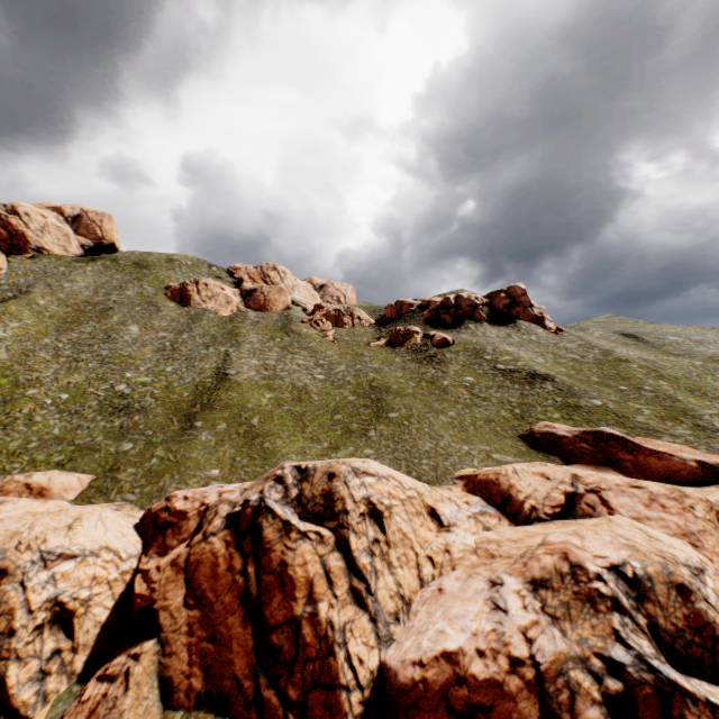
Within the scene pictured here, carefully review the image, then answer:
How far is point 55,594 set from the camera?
17359mm

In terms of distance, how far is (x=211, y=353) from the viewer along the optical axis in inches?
2133

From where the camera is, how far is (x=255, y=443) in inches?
1387

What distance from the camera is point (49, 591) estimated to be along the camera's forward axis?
17.3m

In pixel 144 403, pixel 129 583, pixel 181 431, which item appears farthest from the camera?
pixel 144 403

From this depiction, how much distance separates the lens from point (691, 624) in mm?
14758

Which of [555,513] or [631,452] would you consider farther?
[631,452]

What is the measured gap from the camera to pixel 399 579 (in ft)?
62.4

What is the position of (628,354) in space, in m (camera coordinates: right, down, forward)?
(41.49, -0.78, 55.44)

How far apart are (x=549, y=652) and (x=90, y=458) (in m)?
37.6

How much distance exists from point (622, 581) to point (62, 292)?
277ft

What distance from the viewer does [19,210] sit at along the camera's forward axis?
7375 centimetres

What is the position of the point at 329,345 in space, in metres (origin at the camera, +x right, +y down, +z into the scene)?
(-5.16, -2.43, 62.28)

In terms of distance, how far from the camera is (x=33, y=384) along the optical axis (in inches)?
1692

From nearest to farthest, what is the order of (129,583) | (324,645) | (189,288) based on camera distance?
(324,645) → (129,583) → (189,288)

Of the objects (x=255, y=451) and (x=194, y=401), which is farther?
(x=194, y=401)

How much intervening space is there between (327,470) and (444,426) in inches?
740

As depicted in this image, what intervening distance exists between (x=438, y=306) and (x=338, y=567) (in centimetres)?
5525

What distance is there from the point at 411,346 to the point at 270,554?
45.7 m

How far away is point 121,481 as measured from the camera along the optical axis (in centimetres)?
3028

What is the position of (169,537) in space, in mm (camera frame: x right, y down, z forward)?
(-11256, 10525, 21250)

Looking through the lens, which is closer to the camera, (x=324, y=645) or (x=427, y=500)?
(x=324, y=645)

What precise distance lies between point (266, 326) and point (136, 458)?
35.6 meters
